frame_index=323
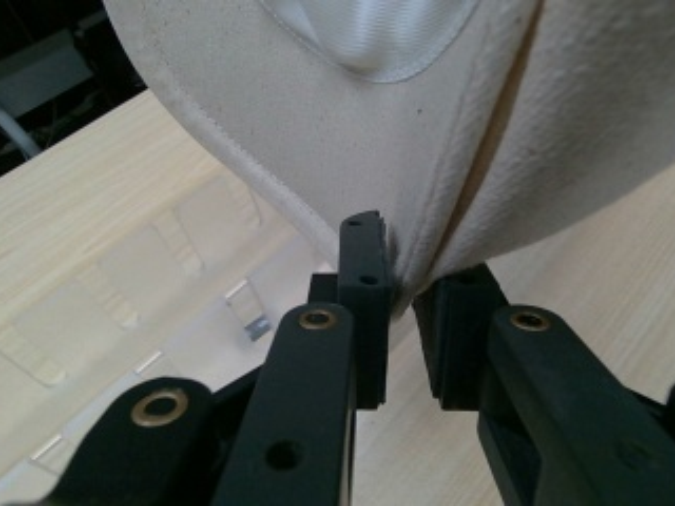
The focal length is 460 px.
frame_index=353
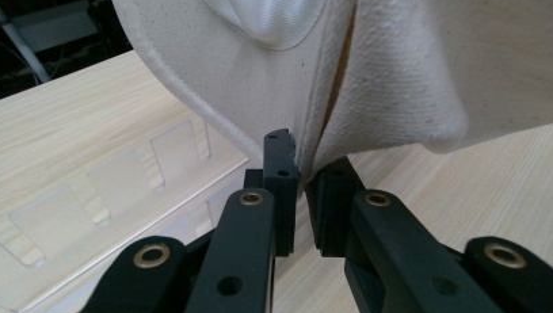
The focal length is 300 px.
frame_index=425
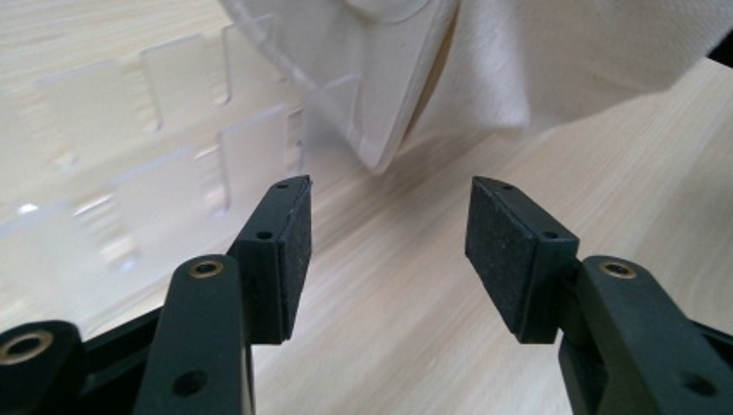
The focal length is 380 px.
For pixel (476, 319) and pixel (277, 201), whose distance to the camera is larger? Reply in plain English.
When pixel (476, 319) and pixel (277, 201) are compared by camera distance, the farther is pixel (476, 319).
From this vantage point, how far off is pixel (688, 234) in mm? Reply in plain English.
Pixel (688, 234) has a depth from the camera of 221 mm.
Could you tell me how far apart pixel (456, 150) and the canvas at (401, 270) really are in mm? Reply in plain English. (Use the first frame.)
Pixel (456, 150) and the canvas at (401, 270) are 30 mm apart.
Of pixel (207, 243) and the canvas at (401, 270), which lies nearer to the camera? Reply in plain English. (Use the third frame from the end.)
When pixel (207, 243) and the canvas at (401, 270) are compared by distance to the camera, the closer is the canvas at (401, 270).
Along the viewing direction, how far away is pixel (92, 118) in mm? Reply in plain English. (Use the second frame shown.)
The camera is separated from pixel (92, 118) by 310 mm.
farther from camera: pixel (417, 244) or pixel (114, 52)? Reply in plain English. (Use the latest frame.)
Measured from the camera, the farther of pixel (417, 244) and pixel (114, 52) is pixel (114, 52).
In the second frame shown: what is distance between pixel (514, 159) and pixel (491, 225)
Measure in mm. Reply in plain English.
The estimated distance from pixel (491, 225) to pixel (514, 159) is 79 mm.
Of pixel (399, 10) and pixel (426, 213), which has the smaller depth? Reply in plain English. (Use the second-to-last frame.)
Of pixel (426, 213) and pixel (399, 10), the one nearer the lens is pixel (399, 10).
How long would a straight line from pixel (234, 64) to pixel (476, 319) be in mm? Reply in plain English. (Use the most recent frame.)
The real-world distance between pixel (234, 64) and pixel (476, 319) is approximately 176 mm.
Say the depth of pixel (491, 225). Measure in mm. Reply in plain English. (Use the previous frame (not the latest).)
Judging by eye, pixel (491, 225) is 202 mm from the camera.
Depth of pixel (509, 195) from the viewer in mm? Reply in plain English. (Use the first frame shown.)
The depth of pixel (509, 195) is 73 mm.
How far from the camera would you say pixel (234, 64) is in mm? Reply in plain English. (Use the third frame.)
The camera sees pixel (234, 64) at a depth of 195 mm.
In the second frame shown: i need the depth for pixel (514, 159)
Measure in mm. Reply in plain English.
The distance from the camera to pixel (514, 159) is 243 mm.
